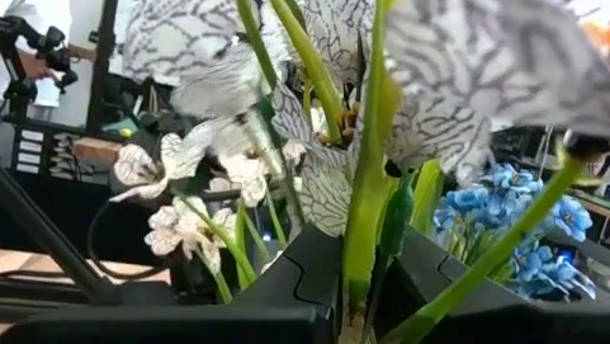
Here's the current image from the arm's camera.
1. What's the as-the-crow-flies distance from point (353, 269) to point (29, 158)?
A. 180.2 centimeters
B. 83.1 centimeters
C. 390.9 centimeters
A
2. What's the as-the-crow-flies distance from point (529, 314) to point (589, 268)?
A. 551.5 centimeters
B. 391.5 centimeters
B
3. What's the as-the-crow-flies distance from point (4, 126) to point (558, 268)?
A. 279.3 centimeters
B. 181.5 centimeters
B
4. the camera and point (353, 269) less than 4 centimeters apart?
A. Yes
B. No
B
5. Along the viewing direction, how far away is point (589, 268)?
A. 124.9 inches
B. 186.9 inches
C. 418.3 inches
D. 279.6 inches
A
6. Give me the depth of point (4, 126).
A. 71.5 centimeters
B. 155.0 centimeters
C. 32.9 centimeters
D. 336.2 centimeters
B
